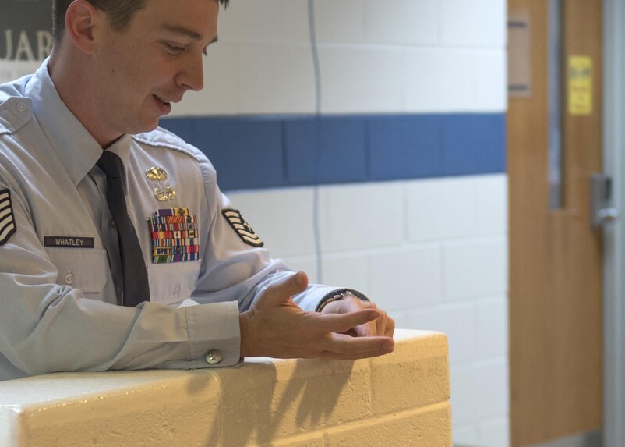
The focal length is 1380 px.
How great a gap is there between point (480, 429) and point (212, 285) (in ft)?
10.2

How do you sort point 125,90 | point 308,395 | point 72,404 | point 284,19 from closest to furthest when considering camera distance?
point 72,404 → point 308,395 → point 125,90 → point 284,19

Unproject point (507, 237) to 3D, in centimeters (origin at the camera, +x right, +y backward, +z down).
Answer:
(75, -527, 6)

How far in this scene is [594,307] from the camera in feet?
19.2

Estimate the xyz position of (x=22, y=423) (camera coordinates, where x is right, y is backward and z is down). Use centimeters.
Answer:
(-25, -117, 17)

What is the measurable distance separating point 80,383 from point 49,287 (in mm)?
236

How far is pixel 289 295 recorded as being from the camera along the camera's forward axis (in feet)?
5.02

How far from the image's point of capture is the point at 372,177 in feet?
15.1

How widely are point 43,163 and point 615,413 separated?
177 inches

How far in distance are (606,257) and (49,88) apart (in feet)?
14.2

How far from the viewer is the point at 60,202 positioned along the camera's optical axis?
1.79 m

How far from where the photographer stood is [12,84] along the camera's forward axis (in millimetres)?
1874

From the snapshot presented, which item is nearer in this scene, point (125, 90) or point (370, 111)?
point (125, 90)

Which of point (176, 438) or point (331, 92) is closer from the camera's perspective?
point (176, 438)

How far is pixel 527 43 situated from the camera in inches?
216

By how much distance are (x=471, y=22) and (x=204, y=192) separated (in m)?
3.09

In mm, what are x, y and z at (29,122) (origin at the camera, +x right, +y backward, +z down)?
(-368, -1809, -130)

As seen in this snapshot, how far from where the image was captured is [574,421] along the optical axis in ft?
19.0

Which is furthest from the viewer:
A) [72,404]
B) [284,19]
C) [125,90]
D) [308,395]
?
[284,19]

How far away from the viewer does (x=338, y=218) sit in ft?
14.6

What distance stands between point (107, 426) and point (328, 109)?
3.20 metres

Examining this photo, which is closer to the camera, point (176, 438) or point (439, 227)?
point (176, 438)

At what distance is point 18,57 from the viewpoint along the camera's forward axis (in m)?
3.56
